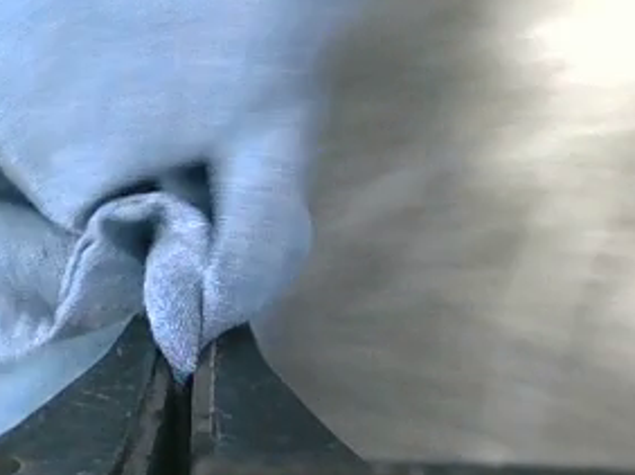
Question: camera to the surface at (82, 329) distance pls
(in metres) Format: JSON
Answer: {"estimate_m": 0.166}

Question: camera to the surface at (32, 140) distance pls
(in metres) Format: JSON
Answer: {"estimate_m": 0.161}

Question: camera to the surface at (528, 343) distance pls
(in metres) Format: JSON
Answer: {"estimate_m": 0.172}

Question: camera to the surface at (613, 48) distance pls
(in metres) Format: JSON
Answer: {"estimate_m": 0.154}

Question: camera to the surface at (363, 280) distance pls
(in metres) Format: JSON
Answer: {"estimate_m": 0.183}

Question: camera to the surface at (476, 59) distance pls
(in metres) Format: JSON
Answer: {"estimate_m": 0.163}

